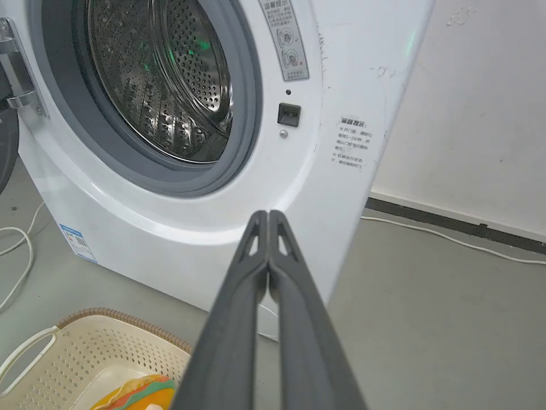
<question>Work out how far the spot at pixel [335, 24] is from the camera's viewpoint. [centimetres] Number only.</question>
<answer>21.4</answer>
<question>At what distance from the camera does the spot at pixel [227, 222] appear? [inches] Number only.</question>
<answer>16.6</answer>
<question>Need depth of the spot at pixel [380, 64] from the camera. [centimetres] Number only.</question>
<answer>21.9</answer>
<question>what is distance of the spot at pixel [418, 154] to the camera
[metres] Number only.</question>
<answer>0.779</answer>
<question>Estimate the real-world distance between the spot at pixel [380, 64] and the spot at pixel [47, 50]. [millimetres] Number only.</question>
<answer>425</answer>
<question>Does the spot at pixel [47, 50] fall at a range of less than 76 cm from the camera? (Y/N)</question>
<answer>Y</answer>
